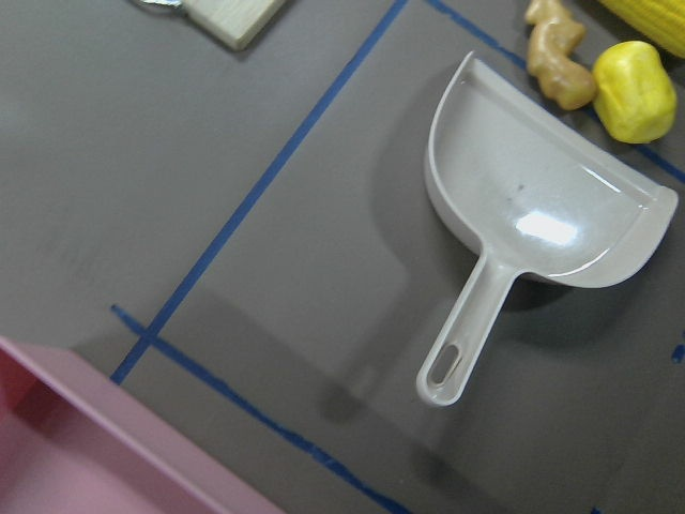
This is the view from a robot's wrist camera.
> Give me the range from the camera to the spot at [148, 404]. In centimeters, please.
39.6 cm
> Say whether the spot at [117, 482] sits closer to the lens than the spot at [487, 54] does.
Yes
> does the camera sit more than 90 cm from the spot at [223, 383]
No
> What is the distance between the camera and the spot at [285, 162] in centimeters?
43.7 cm
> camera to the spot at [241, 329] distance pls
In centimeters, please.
41.2 cm
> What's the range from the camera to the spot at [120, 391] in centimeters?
38.4 cm
